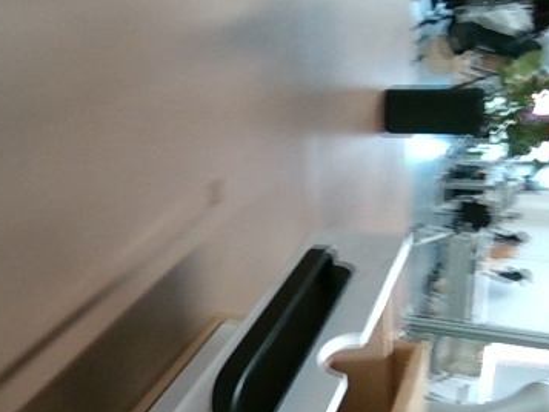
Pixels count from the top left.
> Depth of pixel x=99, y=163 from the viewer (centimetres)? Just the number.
41.4
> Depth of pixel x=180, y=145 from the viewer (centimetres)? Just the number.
51.5
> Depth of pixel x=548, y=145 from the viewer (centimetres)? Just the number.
108.6
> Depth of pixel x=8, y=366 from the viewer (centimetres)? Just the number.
33.9
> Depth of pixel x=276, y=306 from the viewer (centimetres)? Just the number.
33.3
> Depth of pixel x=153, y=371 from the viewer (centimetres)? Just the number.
48.9
